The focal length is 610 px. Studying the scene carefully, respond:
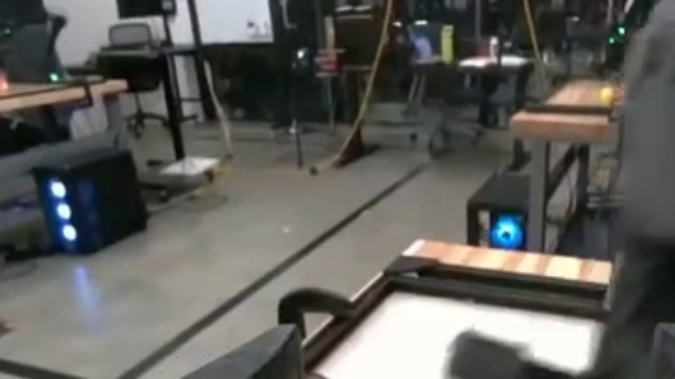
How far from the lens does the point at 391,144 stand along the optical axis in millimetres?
5396

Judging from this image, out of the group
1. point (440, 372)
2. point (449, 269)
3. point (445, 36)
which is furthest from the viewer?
point (445, 36)

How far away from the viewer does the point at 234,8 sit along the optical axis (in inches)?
208.59

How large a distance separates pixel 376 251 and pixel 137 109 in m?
3.14

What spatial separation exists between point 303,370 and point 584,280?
0.39m

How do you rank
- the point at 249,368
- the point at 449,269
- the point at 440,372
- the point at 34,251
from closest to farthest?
the point at 249,368, the point at 440,372, the point at 449,269, the point at 34,251

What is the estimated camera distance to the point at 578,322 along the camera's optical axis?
0.69 m

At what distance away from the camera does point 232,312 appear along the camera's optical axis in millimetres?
2681

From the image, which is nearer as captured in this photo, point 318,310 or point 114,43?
point 318,310

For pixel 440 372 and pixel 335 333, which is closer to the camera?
pixel 440 372

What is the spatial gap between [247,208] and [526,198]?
2.20 metres

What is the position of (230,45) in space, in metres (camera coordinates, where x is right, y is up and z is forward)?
(-0.855, 1.179, 5.331)

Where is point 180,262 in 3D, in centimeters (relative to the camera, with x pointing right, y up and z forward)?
(-80.8, -39.0, 328.6)

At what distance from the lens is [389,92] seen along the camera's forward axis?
512.3cm

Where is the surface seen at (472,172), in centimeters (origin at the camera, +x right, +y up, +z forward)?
(100.5, 12.3, 443.7)

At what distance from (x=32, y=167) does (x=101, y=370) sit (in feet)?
5.26

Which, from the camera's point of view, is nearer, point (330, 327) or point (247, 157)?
point (330, 327)

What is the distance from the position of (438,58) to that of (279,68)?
5.787 feet

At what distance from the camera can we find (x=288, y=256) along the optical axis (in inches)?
127.36

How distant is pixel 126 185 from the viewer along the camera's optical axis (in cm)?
368.1

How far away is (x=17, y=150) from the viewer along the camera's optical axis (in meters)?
3.65

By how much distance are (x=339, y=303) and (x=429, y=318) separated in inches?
4.45

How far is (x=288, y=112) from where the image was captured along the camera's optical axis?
5.44 metres
